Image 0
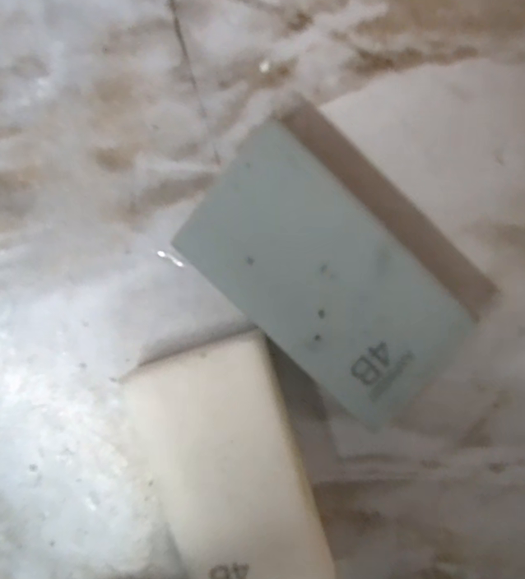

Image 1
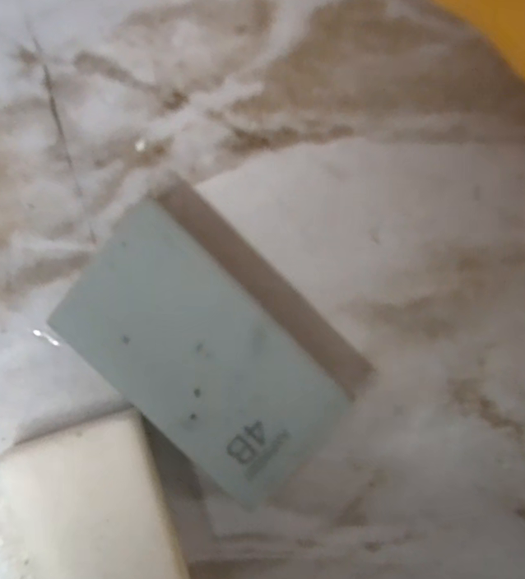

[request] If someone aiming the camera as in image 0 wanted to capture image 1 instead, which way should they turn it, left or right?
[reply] right
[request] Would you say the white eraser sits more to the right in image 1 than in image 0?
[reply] no
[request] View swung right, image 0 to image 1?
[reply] yes
